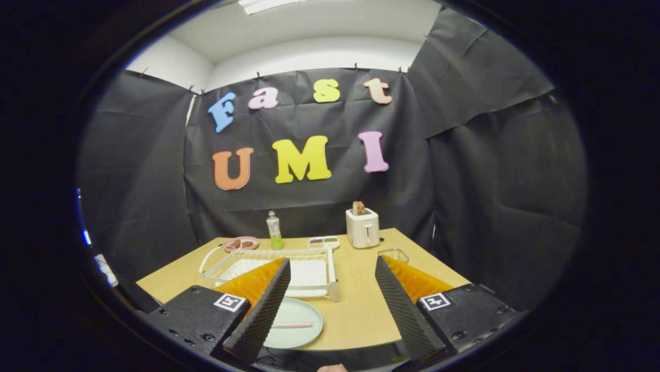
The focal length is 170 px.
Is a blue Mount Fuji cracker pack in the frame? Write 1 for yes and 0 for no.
0

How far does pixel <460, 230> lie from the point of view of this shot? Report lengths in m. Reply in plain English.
From the viewpoint of this photo, pixel <460, 230> is 0.731 metres away.

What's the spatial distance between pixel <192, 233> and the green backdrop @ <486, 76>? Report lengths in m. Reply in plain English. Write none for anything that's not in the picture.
none

